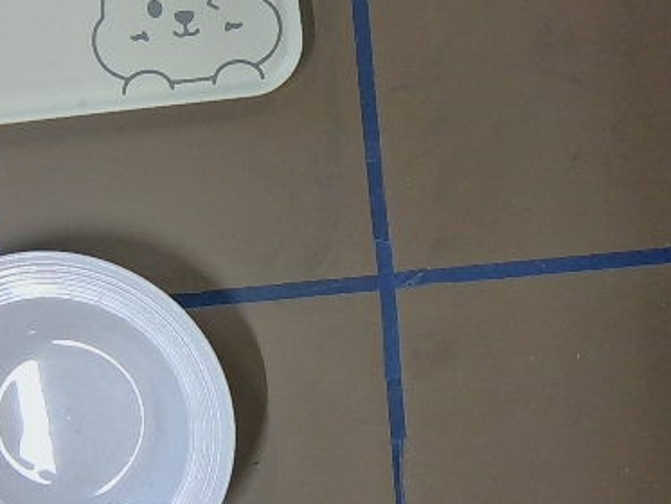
From the look of it, the spot at (306, 15) is 51.2 centimeters from the camera.
The image puts the spot at (258, 54) at a depth of 51.3 centimeters.
Looking through the camera, the spot at (121, 458) is about 54.3 centimeters away.
In camera coordinates, the spot at (290, 211) has a depth of 52.7 centimeters.
In camera coordinates, the spot at (515, 4) has a depth of 50.8 centimeters.
Measured point to point, the spot at (258, 54) and the spot at (515, 4) are 16.2 centimeters apart.
The range from the camera to the spot at (150, 256) is 53.3 centimeters.
Seen from the camera, the spot at (0, 252) lies at a depth of 53.5 centimeters.
